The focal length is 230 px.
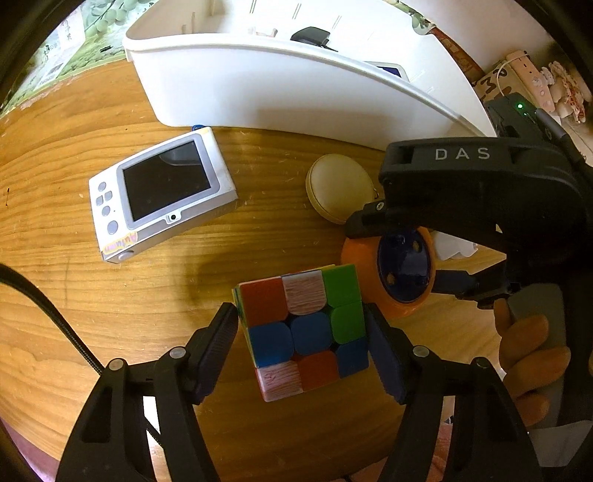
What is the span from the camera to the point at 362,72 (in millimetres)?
92

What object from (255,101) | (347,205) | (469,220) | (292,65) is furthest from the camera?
(347,205)

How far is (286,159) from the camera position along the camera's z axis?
16.0 cm

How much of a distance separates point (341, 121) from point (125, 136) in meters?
0.167

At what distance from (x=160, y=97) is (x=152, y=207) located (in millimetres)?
70

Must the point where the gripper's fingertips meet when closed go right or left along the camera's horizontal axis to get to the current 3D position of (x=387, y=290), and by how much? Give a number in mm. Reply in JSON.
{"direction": "right", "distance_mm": 55}

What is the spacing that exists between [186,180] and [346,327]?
11.4 centimetres

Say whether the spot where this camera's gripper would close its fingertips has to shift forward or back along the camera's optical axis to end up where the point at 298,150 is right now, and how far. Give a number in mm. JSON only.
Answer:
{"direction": "forward", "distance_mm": 34}

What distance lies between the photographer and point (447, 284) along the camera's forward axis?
5.69 inches

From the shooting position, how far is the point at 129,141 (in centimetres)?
12.4

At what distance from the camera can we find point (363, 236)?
0.130m

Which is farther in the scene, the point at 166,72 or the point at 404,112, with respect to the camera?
the point at 404,112

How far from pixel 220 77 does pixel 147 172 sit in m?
0.067

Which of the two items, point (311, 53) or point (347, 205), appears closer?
point (311, 53)

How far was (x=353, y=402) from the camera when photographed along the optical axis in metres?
0.148

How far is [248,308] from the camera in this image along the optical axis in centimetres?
9.1

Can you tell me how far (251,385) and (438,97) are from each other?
358mm

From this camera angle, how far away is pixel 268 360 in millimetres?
89

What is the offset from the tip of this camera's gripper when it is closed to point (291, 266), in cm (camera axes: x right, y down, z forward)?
(-0.3, -2.3, 1.9)

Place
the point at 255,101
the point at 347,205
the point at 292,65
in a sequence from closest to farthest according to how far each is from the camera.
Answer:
the point at 292,65
the point at 255,101
the point at 347,205

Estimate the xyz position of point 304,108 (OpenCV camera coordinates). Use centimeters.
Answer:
(0.5, -9.2, 13.0)

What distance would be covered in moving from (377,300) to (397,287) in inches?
0.65

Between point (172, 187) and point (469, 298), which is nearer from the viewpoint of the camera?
point (172, 187)

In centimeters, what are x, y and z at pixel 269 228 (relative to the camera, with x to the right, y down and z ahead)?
(-1.8, -1.2, 14.9)

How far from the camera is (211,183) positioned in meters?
0.116

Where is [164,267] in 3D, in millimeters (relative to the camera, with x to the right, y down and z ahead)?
(-83, 12, 124)

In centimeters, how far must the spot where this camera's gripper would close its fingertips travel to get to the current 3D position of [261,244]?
4.6
